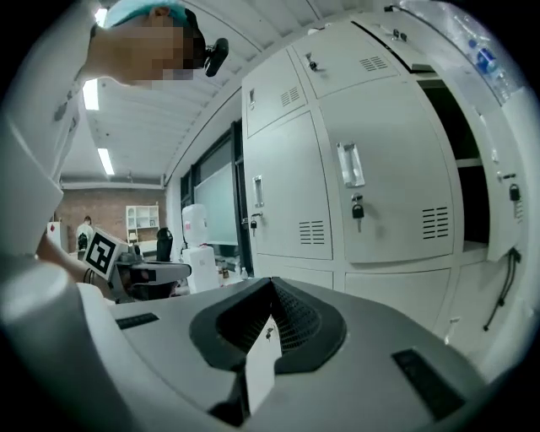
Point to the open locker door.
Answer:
(504, 126)

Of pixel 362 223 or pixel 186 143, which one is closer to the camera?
pixel 362 223

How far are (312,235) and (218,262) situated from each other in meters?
1.680

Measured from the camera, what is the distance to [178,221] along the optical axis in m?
3.066

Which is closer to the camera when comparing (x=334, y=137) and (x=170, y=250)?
(x=334, y=137)

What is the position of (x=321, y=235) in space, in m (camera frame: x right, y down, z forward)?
(0.125, 0.051, 0.306)

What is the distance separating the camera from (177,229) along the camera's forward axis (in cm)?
302.7

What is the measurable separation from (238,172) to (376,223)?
1601 millimetres

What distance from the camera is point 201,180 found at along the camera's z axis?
250.2 centimetres

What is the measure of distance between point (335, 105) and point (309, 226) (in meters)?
0.338

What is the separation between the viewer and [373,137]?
213 mm

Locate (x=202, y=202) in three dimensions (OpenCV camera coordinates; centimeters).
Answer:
(-138.2, -25.3, 240.2)

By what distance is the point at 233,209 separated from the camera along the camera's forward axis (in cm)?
175.8

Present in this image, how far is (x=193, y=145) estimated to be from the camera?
78.94 inches

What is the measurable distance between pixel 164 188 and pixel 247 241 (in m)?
3.908

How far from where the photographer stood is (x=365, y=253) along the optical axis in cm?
23.4

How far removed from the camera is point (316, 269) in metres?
0.315

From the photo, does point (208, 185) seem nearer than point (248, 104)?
No
